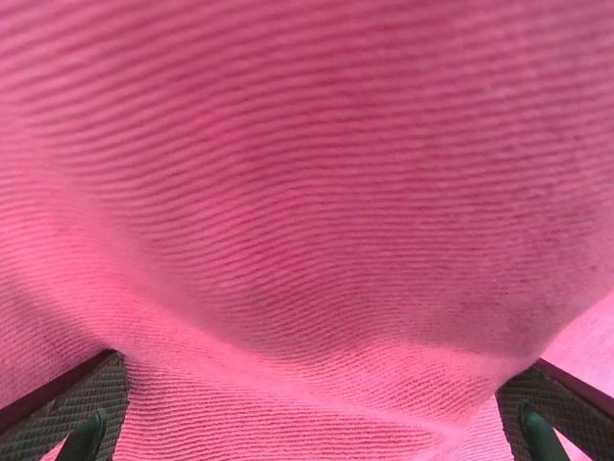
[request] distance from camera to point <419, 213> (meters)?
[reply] ~0.066 m
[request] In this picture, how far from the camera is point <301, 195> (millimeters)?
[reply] ~66 mm
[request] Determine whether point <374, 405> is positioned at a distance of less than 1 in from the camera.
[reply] no
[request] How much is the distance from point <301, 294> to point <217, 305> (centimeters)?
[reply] ~1.8 cm
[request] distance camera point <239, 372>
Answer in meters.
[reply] ~0.091 m
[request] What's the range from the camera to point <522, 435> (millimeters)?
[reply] ~82 mm
